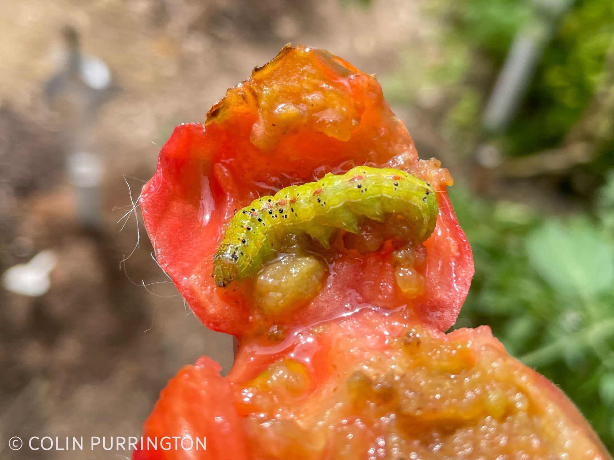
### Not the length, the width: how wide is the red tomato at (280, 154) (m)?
0.027 meters.

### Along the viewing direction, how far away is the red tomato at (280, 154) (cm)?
5.4 centimeters.

